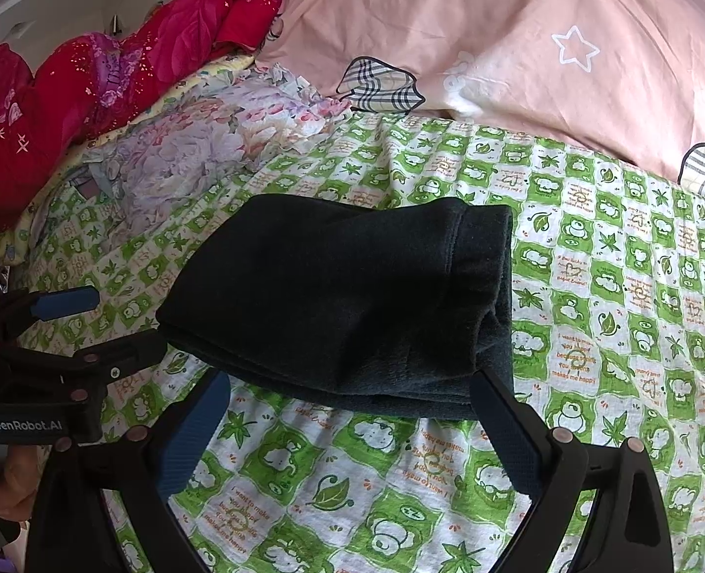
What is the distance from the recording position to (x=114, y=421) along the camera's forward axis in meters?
0.176

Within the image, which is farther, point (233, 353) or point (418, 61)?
point (418, 61)

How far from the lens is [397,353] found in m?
0.135

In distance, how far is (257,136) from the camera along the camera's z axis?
1.400 ft

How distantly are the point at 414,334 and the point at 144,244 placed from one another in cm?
39.1

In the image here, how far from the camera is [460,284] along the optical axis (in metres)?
0.151

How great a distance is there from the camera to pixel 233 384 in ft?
0.665

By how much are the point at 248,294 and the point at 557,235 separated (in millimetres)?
277

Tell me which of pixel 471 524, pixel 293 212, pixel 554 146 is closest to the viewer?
pixel 471 524

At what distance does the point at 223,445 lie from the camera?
0.168 meters

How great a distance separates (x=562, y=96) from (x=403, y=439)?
40.4 cm

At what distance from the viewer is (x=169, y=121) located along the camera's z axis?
0.404 m

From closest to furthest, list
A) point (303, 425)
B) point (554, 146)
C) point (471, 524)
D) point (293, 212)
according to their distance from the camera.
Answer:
point (471, 524), point (303, 425), point (293, 212), point (554, 146)

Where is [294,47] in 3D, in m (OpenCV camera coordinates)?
(-0.112, -0.471, 0.453)

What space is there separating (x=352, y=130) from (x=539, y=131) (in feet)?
0.898

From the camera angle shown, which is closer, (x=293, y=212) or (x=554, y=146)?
(x=293, y=212)

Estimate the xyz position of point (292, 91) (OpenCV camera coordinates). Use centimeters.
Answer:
(-11.8, -38.5, 50.1)

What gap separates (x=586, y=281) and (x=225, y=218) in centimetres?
40.3

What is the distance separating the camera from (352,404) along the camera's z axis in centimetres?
16.6

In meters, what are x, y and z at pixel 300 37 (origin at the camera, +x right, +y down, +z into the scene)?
(-0.096, -0.468, 0.423)

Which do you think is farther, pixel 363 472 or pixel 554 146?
pixel 554 146

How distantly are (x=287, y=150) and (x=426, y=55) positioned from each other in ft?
0.862

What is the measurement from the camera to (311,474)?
0.501 feet
